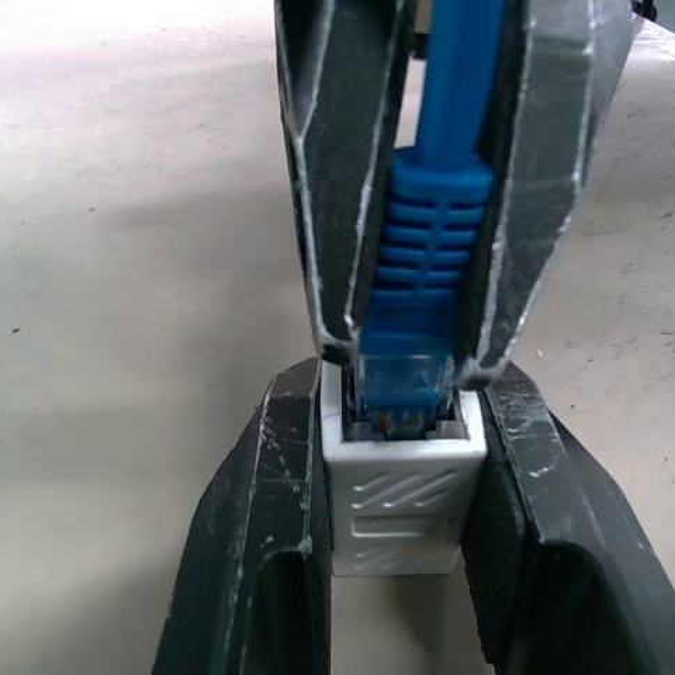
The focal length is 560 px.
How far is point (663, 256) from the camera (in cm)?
12.8
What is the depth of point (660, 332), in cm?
11.4
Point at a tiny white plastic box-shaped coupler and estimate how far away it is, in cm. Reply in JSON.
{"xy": [400, 484], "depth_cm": 7.2}
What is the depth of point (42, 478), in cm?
9.6
